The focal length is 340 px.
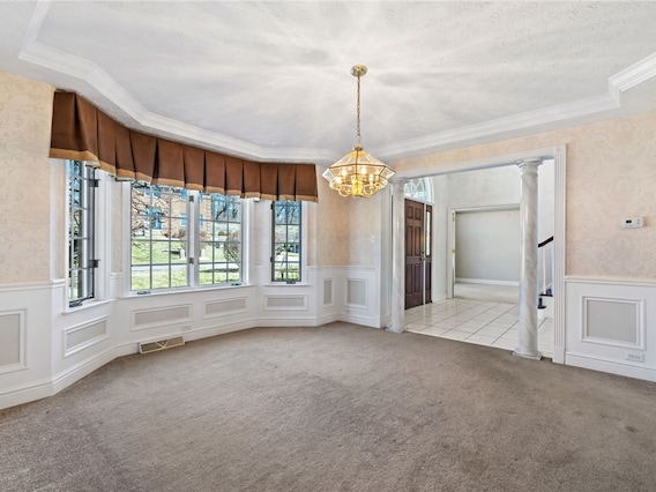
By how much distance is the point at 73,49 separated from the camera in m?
2.48

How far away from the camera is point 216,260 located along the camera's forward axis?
4.93m

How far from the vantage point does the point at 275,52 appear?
2.46 metres

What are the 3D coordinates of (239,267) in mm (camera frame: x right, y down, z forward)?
(-1365, 333, 5219)

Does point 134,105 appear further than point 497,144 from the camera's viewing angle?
No

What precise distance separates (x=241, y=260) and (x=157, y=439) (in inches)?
126

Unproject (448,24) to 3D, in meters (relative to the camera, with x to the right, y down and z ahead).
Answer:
(0.78, -1.42, 2.14)

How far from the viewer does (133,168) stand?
12.2 feet

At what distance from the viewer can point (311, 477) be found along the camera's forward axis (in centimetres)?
183

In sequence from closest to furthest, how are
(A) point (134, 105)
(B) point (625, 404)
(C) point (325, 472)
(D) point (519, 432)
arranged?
1. (C) point (325, 472)
2. (D) point (519, 432)
3. (B) point (625, 404)
4. (A) point (134, 105)

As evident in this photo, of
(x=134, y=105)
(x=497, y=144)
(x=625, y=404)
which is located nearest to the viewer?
(x=625, y=404)

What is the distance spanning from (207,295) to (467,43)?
4117mm

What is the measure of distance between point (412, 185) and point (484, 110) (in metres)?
3.54

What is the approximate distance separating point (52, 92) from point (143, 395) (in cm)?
266

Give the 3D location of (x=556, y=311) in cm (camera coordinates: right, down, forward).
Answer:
(253, 72, 368)

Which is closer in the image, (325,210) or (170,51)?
(170,51)

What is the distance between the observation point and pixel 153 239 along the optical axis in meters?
4.30

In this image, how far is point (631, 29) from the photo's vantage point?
7.12 feet

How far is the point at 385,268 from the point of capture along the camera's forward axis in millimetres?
5308

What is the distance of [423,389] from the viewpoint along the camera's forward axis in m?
2.95

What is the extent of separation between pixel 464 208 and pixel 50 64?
25.8 ft

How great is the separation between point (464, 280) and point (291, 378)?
30.8 feet
